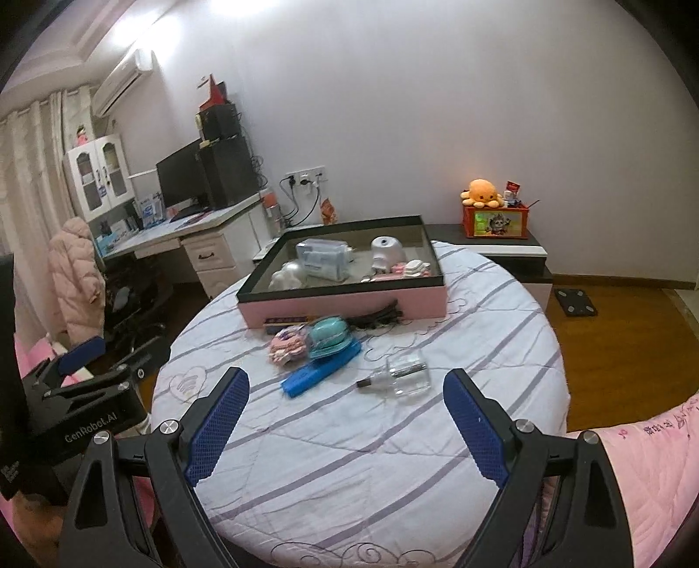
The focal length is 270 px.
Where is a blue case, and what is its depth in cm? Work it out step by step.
Position in the image: (311, 373)
Edge pixels: (283, 391), (360, 343)
Apparent size = sqrt((360 - 283)**2 + (391 - 343)**2) = 91 px
Actual size ~ 10.2 cm
Distance = focal length * actual size / apparent size = 270 * 10.2 / 91 = 30.3 cm
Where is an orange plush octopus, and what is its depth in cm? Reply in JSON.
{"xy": [481, 194], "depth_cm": 106.9}
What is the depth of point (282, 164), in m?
1.42
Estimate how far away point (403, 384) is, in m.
0.26
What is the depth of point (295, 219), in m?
1.60
